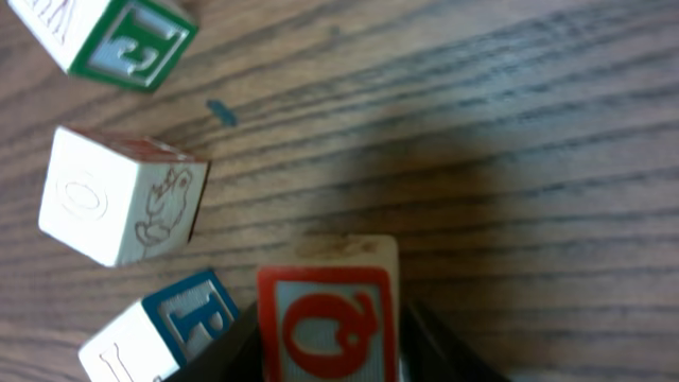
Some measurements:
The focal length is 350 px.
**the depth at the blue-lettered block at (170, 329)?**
9.2 cm.

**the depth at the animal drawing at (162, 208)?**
10.1 cm.

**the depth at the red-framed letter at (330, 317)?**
7.3 cm.

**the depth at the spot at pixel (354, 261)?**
7.5 cm.

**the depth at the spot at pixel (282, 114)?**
10.6 cm.

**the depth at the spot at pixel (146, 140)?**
11.4 cm.

